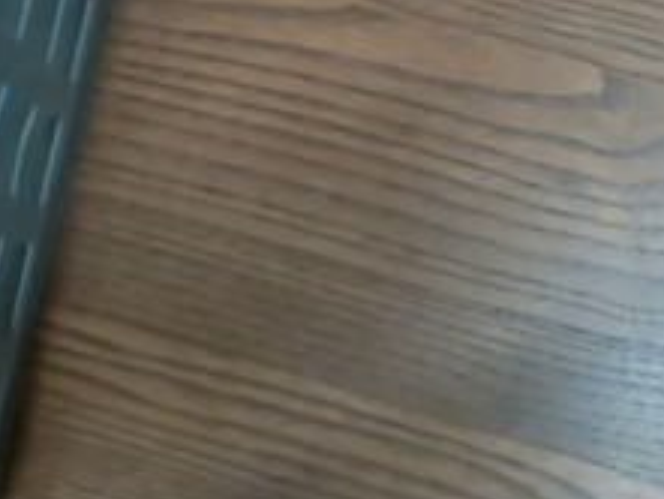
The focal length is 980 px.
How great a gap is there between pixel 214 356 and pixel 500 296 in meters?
0.096

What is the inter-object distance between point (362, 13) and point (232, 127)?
0.056 m

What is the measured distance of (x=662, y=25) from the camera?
0.312 m

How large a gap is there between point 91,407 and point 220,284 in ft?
0.197

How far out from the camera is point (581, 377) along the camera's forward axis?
306 millimetres

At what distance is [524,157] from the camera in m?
0.314

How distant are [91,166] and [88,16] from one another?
0.171 feet

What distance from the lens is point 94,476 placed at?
32.7cm

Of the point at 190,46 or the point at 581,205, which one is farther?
the point at 190,46

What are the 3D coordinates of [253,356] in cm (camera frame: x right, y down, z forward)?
(-2.5, 3.5, 32.2)

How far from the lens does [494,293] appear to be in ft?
1.024

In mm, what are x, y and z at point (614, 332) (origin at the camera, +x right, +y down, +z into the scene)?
(90, 26, 306)

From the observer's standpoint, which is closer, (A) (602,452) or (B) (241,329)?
(A) (602,452)

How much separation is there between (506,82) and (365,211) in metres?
0.061

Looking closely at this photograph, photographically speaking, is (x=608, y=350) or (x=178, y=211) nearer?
(x=608, y=350)

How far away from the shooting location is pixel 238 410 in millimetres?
322

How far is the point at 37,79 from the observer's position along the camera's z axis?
0.895 feet

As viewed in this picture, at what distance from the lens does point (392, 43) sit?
32.4cm

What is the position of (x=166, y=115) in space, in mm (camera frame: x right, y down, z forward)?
(-54, -43, 332)

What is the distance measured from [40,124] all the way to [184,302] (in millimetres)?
76

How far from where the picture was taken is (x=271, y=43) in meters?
0.329
